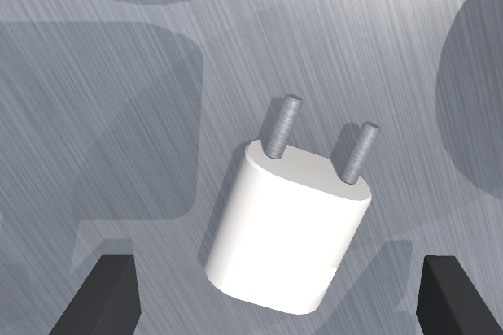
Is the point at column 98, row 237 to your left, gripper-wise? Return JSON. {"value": true}
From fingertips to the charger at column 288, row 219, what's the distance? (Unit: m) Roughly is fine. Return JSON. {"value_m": 0.02}
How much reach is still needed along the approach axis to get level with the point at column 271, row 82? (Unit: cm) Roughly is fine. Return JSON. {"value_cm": 2}
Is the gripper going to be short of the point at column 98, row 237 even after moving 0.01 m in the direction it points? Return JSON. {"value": true}
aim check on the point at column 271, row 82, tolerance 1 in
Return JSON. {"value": false}
